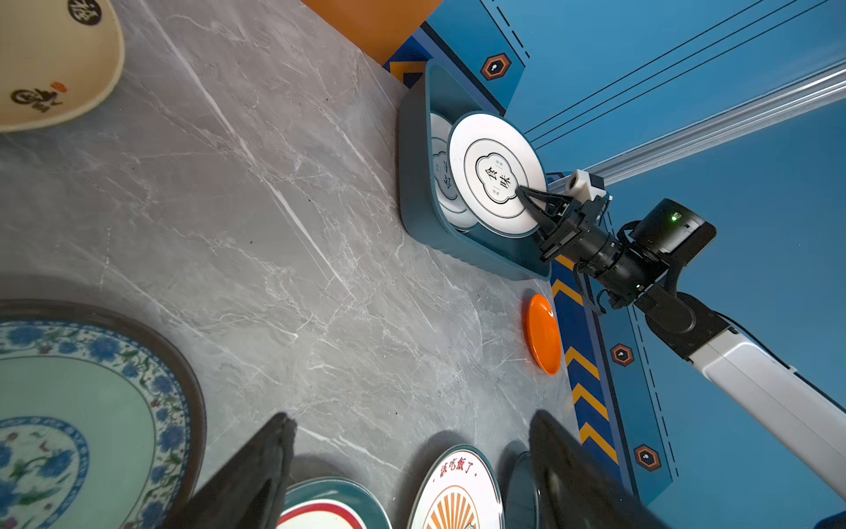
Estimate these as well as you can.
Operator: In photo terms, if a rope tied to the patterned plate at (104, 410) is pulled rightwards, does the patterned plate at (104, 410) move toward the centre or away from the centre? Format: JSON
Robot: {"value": "toward the centre"}
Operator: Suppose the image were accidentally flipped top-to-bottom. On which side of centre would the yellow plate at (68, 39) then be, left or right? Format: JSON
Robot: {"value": "left"}
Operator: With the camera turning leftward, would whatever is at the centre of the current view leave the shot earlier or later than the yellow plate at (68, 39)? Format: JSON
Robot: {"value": "earlier"}
